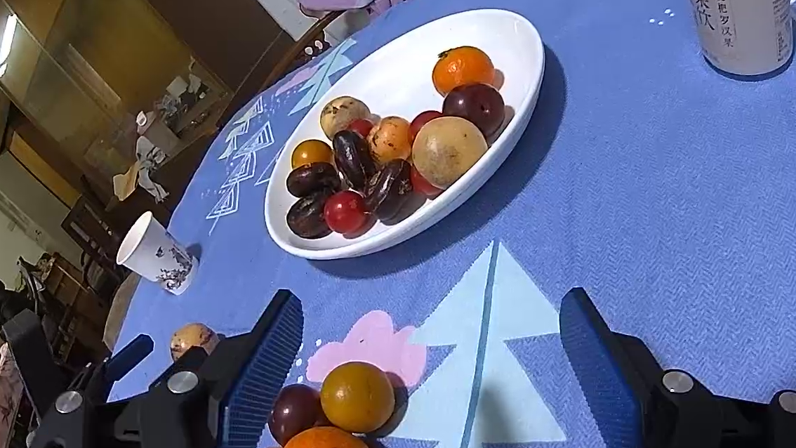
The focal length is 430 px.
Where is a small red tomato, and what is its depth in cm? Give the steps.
Pixel: (346, 213)
Edges: (325, 219), (366, 205)
Span in the image = sqrt((366 - 325)^2 + (219 - 205)^2) = 43 px
Actual span ≈ 3.0 cm
Distance = focal length * actual span / span in the image = 430 * 3.0 / 43 = 30.0 cm
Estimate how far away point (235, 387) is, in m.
0.074
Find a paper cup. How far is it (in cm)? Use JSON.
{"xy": [147, 248], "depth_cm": 39.3}
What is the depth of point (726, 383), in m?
0.126
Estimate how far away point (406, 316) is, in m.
0.241
